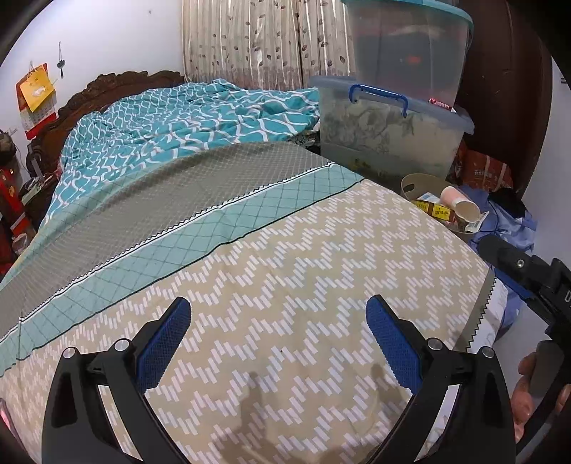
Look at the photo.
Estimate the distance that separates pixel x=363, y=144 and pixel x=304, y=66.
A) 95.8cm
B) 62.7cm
A) 95.8cm
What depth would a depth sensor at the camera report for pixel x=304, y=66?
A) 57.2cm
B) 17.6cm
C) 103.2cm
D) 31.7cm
C) 103.2cm
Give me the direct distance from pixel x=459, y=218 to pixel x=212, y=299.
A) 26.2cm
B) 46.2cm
B) 46.2cm
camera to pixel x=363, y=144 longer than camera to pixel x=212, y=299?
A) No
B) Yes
B) Yes
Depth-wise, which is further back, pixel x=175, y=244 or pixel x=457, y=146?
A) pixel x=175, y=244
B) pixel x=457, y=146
B) pixel x=457, y=146
